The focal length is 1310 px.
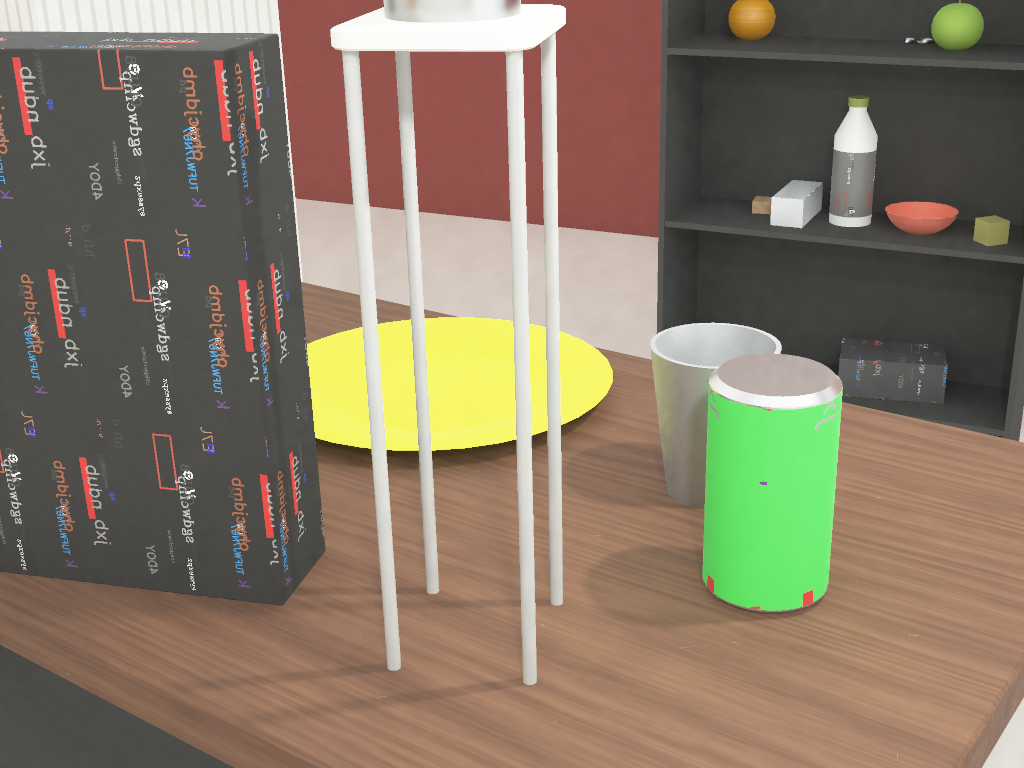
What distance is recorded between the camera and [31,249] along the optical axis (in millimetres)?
653

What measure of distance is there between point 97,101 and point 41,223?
0.239 feet

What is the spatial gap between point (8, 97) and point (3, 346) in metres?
0.131

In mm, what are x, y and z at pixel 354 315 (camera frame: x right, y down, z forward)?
(-136, -59, 1131)

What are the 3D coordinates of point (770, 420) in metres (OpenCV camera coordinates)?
(0.125, 0.018, 0.633)

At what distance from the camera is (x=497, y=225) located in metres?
4.148

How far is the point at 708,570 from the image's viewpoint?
691mm

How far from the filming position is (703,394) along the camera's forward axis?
2.459 ft

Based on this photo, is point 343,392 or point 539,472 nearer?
point 539,472

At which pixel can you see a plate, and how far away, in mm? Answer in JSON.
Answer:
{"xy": [454, 383], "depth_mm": 971}

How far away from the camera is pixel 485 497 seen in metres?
0.809

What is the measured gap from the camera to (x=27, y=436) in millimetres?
698

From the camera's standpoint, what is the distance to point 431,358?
1020 millimetres

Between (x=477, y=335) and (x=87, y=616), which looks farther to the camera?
(x=477, y=335)

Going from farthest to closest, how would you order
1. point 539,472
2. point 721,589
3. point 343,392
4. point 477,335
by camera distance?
point 477,335 → point 343,392 → point 539,472 → point 721,589

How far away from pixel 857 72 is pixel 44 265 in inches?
64.81

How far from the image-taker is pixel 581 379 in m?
0.951

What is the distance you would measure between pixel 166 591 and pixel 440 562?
0.150 meters
